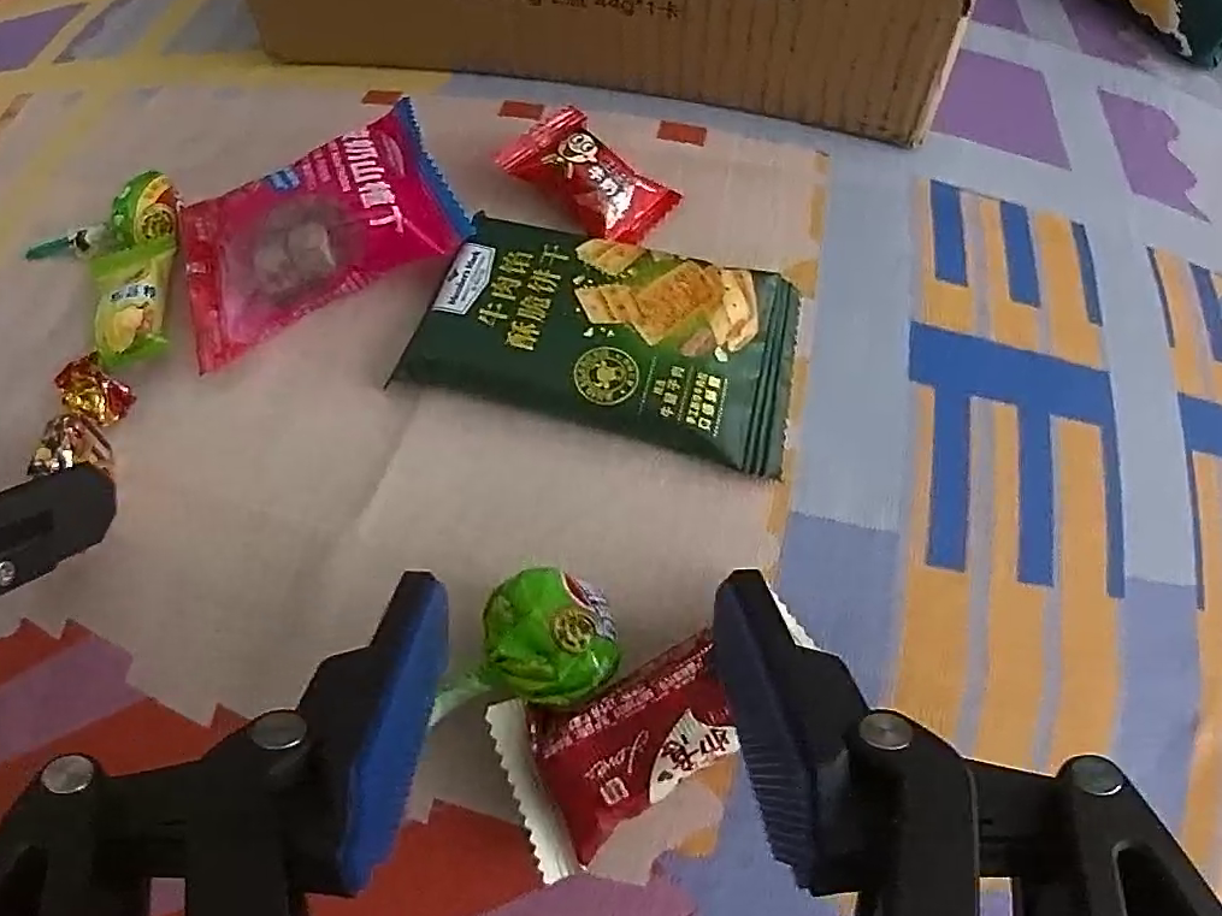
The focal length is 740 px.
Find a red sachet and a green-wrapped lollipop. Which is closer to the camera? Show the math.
Red sachet: pixel (559, 155), depth ≈ 18.4 cm
Green-wrapped lollipop: pixel (545, 622), depth ≈ 12.1 cm
Depths: 12.1 < 18.4
Closer to the camera: green-wrapped lollipop
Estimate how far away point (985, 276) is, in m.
0.180
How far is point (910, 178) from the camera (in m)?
0.198
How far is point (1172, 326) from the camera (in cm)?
16.9
